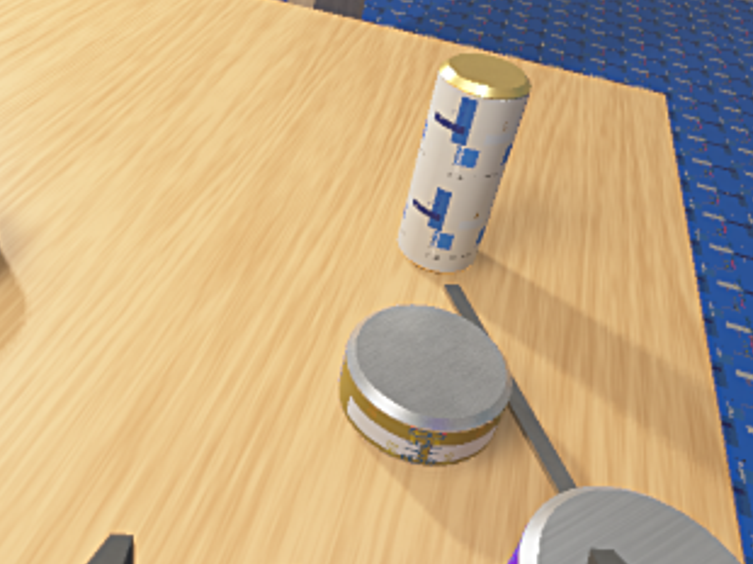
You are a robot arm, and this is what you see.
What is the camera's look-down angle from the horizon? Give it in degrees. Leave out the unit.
40

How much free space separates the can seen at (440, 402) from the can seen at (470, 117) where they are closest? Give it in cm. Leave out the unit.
7

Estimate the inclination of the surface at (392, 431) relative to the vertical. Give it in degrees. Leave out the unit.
1

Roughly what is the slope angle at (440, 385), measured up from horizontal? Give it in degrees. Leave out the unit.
0

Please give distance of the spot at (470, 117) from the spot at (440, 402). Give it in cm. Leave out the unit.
16

